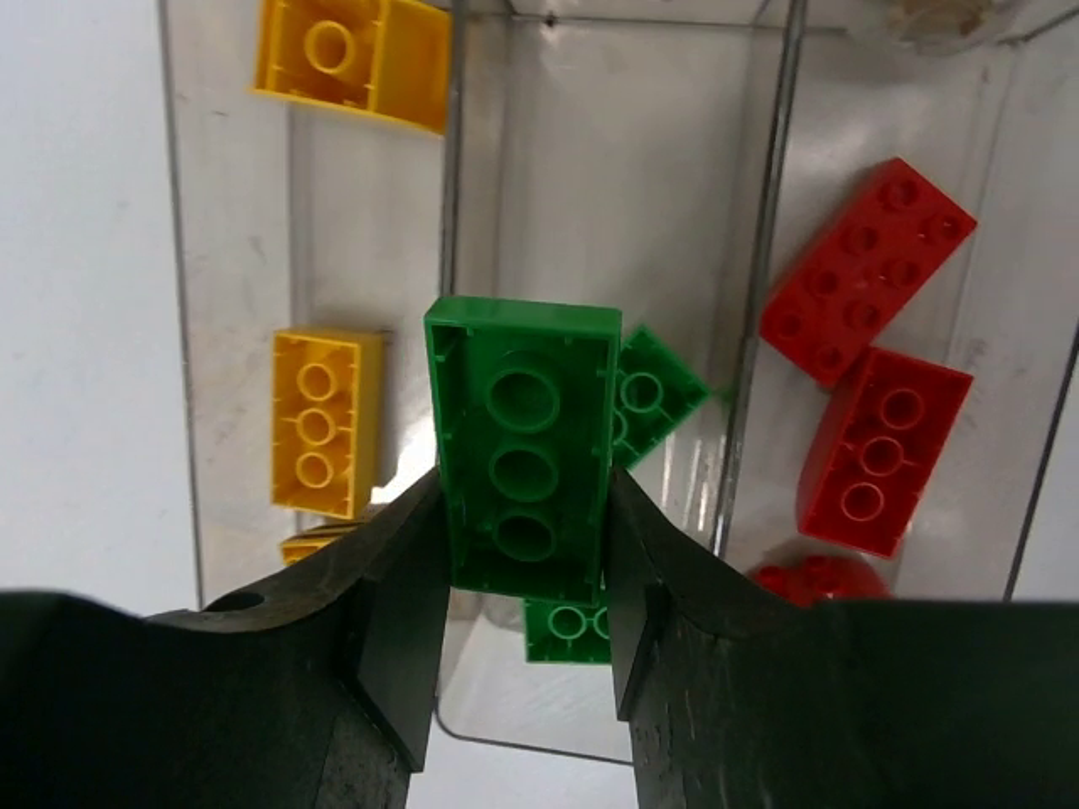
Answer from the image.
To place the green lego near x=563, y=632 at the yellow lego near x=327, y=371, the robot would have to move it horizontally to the left in the image.
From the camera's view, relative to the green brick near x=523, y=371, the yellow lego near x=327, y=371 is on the left.
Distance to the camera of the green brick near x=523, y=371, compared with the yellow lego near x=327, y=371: closer.
